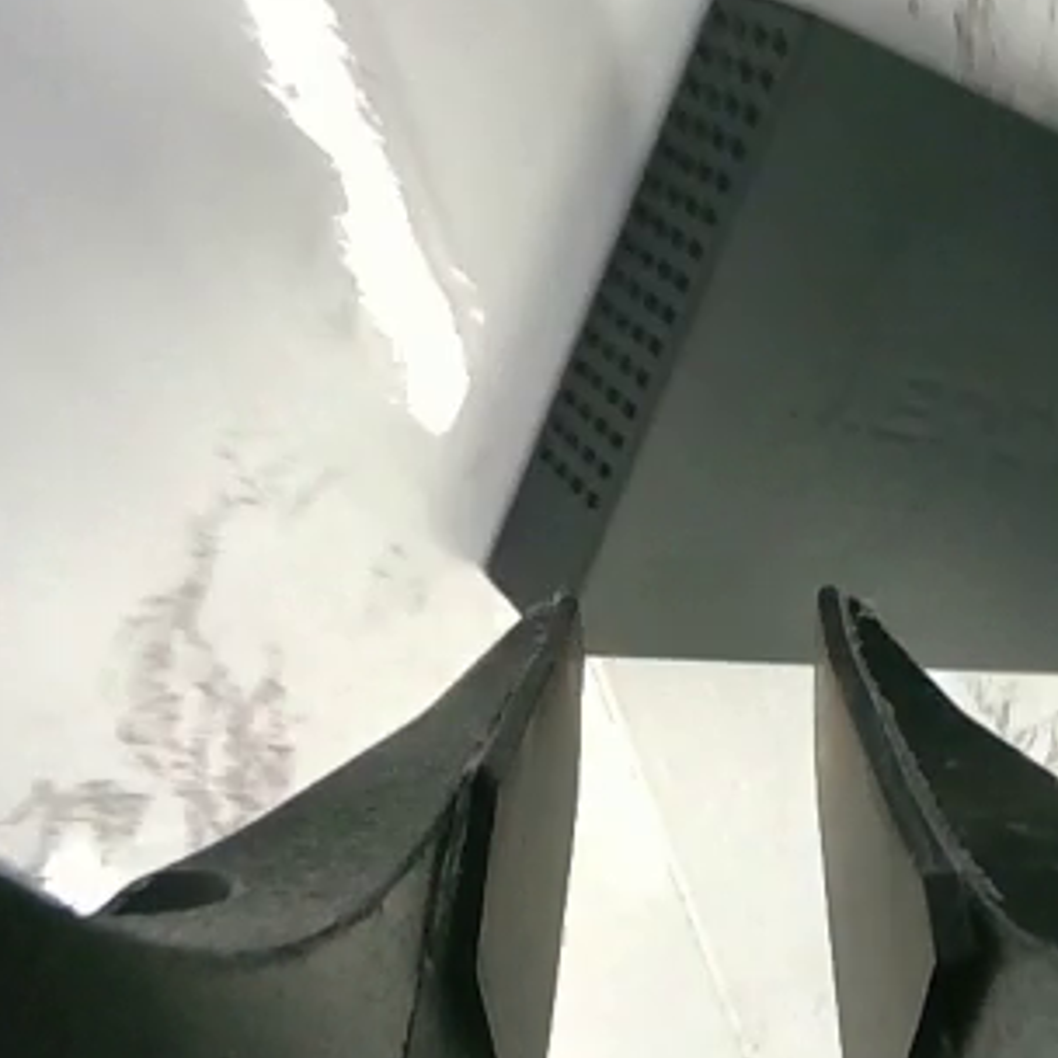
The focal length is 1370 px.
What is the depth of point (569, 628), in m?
0.133
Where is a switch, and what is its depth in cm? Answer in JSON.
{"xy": [927, 360], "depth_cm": 21.9}
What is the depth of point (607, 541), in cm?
20.2
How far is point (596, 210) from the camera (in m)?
0.203
